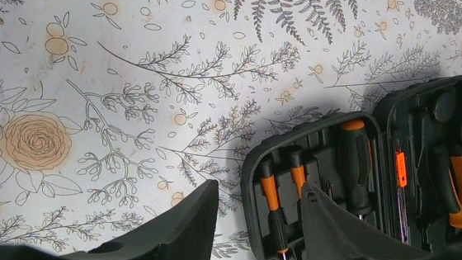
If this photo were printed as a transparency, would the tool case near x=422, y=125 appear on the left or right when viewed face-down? left
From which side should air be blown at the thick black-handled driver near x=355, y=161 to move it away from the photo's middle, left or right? left
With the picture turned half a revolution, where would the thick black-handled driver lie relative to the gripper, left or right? left
